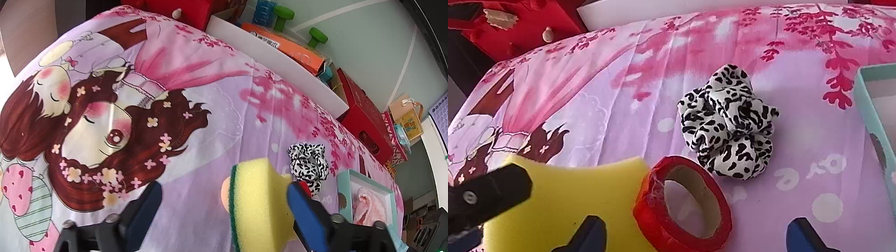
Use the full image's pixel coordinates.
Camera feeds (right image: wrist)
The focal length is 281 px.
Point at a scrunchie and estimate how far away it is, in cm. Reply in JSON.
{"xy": [730, 127], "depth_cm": 15.4}
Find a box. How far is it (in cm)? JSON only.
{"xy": [871, 114], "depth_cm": 14.6}
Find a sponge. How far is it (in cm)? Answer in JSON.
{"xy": [571, 200], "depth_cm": 12.9}
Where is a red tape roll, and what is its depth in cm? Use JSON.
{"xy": [684, 209], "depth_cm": 16.9}
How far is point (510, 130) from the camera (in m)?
0.286
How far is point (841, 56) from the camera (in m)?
0.213
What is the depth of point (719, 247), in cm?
13.4
